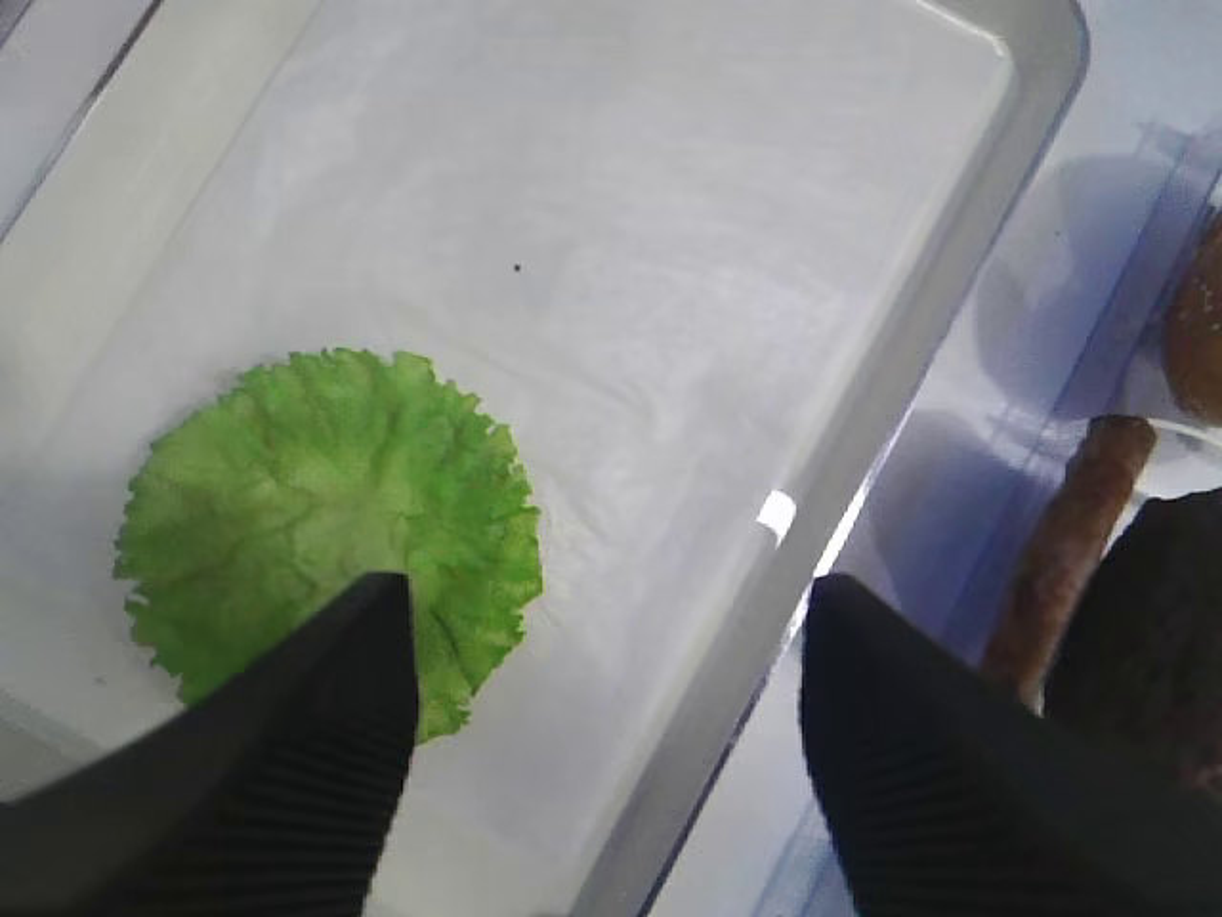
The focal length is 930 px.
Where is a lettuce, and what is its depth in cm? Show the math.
Location: (340, 467)
Endpoints: (131, 500), (538, 567)
Size in the image = sqrt((538 - 131)**2 + (567 - 500)**2) = 412 px
Real size ~ 11.4 cm
Distance from the camera = focal length * real size / size in the image = 930 * 11.4 / 412 = 25.7 cm
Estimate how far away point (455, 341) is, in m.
0.292
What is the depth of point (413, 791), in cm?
27.7
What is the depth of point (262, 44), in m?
0.298
